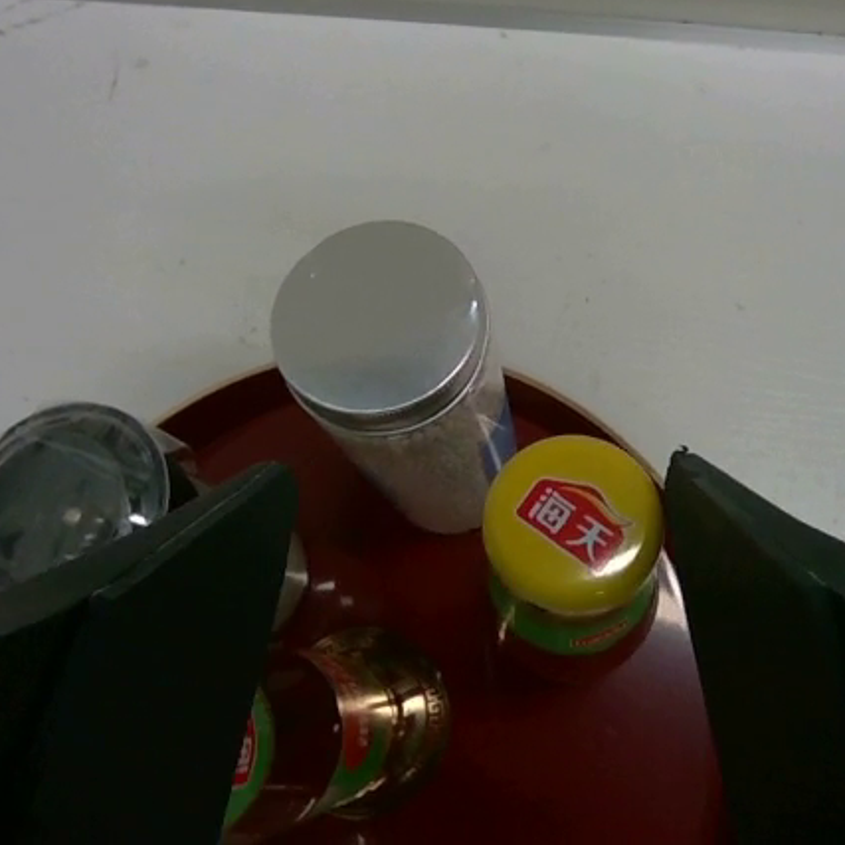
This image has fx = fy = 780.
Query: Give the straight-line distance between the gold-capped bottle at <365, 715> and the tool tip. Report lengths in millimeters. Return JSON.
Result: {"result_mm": 143}
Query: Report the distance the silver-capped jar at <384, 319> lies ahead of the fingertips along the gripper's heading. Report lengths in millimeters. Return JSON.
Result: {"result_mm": 61}
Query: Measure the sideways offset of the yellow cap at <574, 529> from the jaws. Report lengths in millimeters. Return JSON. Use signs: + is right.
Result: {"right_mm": 17}
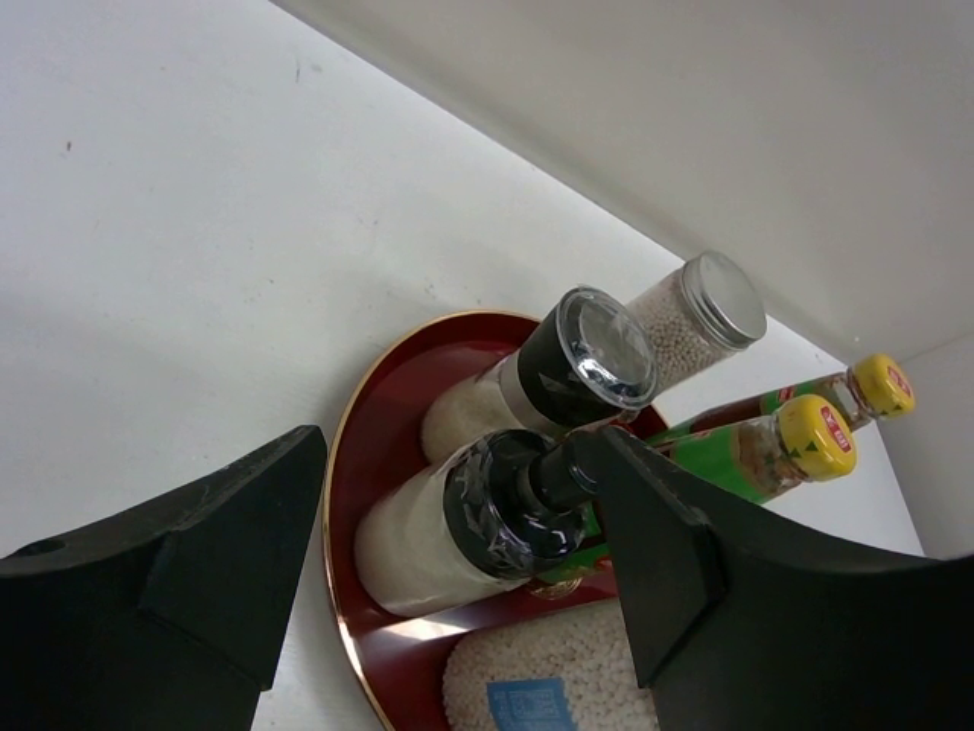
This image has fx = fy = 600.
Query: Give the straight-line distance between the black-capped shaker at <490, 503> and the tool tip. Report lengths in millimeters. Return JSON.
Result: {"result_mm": 77}
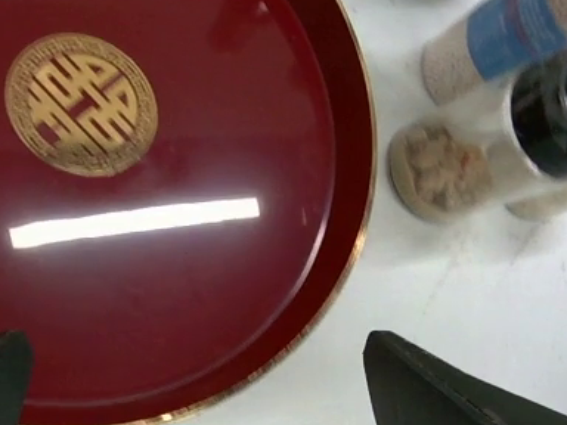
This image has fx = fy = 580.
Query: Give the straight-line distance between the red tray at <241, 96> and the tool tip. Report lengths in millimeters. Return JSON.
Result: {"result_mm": 195}
